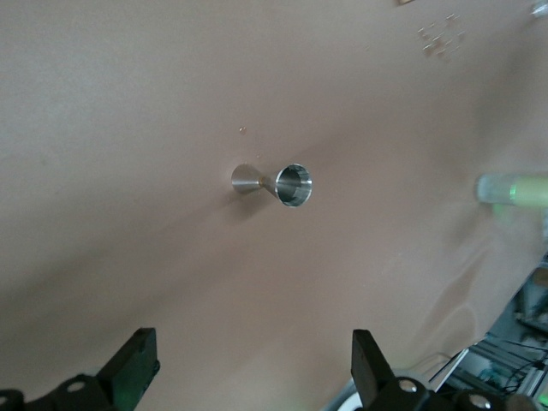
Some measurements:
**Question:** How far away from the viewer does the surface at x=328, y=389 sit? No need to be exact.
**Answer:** 61 cm

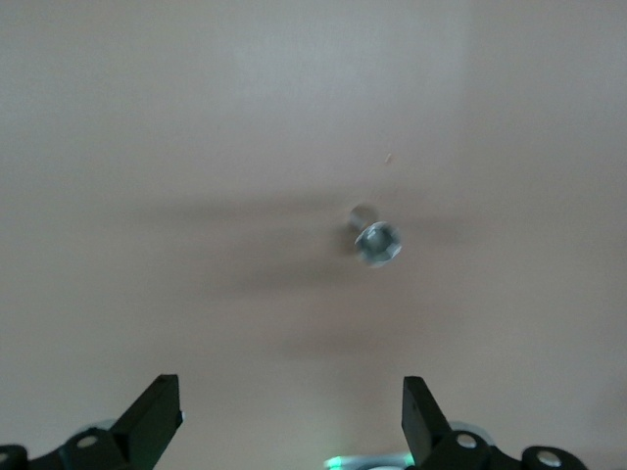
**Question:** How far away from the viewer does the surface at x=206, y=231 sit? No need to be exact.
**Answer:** 52 cm

